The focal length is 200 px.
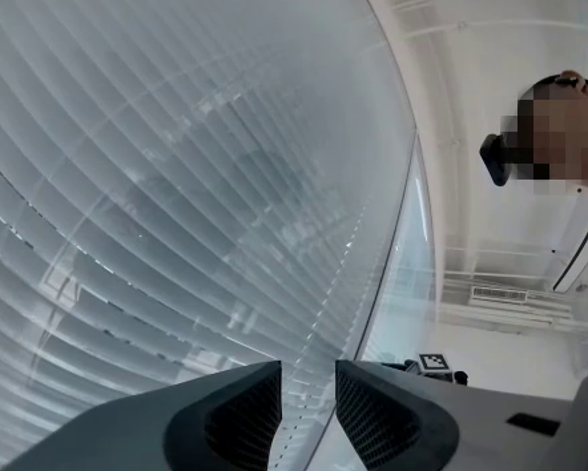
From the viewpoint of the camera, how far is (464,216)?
82.81 inches

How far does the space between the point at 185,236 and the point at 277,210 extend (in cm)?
11.8

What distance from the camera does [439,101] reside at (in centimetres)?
145.8

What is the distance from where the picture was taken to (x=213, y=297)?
7.59 inches

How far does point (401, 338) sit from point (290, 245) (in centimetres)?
75.6

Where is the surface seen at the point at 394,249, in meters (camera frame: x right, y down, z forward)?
(0.304, 0.037, 0.564)

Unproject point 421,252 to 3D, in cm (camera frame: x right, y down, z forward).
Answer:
(70.3, 7.6, 98.6)

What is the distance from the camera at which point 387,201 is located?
21.63 inches

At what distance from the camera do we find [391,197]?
577 millimetres

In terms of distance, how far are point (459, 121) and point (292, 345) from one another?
233.6 cm

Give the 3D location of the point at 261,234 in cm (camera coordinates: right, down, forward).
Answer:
(-3.9, -0.1, 24.0)

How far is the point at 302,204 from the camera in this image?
293 mm

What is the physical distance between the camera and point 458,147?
1.630 metres

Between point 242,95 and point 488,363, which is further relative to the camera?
point 488,363

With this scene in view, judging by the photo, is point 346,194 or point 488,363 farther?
point 488,363

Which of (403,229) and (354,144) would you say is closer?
(354,144)

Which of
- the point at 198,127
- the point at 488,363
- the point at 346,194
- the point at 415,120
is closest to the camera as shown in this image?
the point at 198,127

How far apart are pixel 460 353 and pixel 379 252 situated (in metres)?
3.791

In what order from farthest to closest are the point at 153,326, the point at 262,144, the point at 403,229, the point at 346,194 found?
the point at 403,229
the point at 346,194
the point at 262,144
the point at 153,326

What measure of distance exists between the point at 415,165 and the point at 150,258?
3.587 ft

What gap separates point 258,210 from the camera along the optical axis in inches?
9.38

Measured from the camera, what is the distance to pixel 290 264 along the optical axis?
0.898 ft

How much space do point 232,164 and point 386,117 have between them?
604mm
